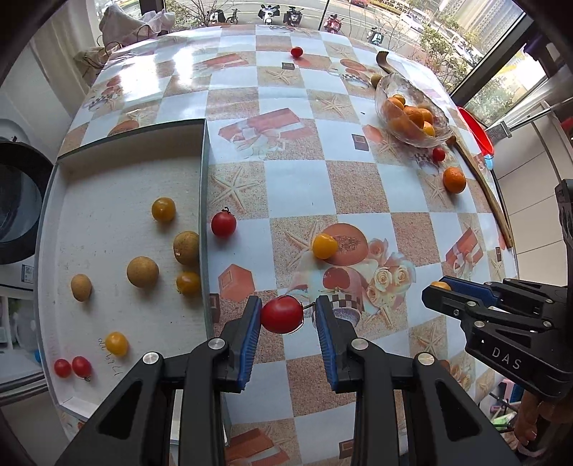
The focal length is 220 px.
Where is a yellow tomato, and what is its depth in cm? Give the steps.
Location: (324, 245)
Endpoints: (314, 256), (332, 237)
Size in the image = sqrt((332 - 314)**2 + (256 - 237)**2) = 26 px
Actual size ~ 2.3 cm
Depth = focal length * actual size / size in the image = 220 * 2.3 / 26 = 19.5 cm
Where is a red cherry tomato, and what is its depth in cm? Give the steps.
Location: (282, 315)
Endpoints: (282, 295), (282, 334)
Size in the image = 334 - 295 = 39 px
Actual size ~ 2.1 cm
Depth = focal length * actual size / size in the image = 220 * 2.1 / 39 = 11.8 cm
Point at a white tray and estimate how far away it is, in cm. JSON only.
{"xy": [107, 172], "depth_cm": 17.8}
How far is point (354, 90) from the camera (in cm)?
26.9
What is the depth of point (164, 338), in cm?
15.6
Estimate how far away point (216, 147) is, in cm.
20.9
